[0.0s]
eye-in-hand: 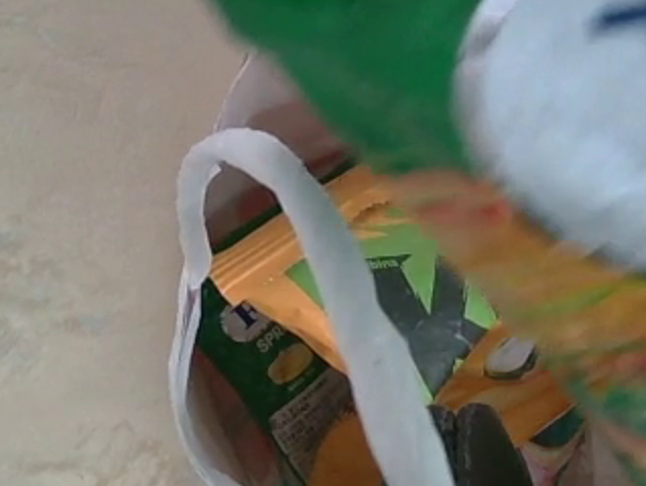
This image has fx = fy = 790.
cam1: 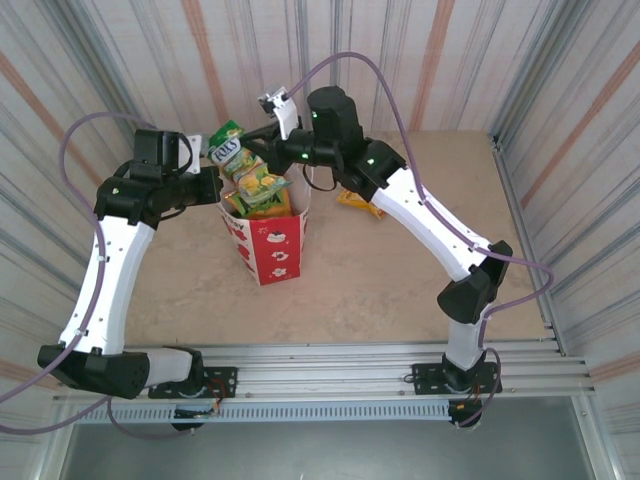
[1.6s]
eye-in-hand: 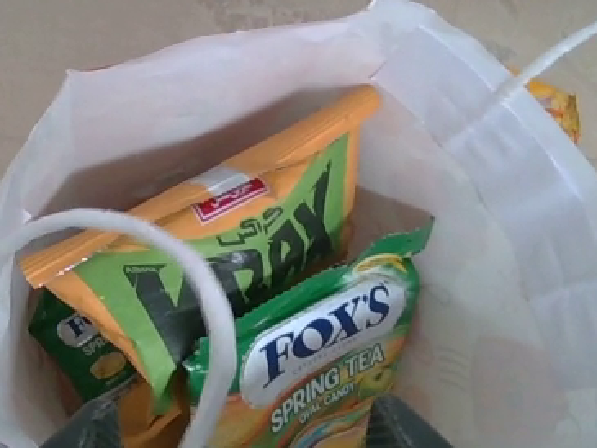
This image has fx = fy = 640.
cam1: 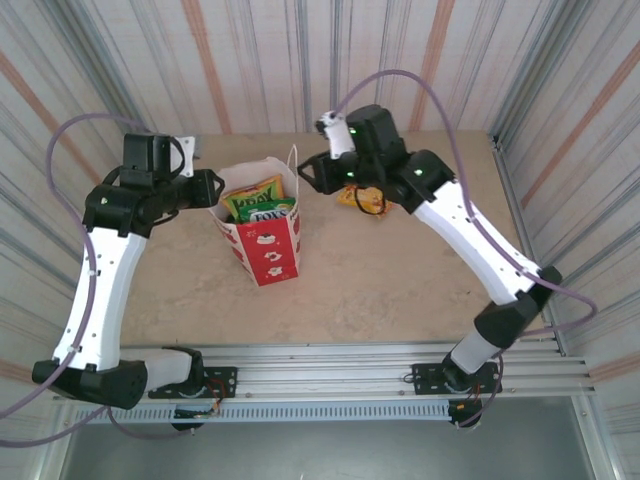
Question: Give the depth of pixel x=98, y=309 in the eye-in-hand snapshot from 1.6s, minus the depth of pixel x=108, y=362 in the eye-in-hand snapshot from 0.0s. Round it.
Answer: -7in.

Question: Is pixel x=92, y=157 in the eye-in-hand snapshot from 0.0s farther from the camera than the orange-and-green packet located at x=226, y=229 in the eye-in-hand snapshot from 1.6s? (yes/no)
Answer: Yes.

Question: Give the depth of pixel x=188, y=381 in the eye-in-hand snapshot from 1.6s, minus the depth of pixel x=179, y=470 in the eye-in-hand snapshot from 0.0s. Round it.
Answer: -6in.

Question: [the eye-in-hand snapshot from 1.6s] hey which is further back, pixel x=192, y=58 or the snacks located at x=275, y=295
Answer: The snacks located at x=275, y=295.

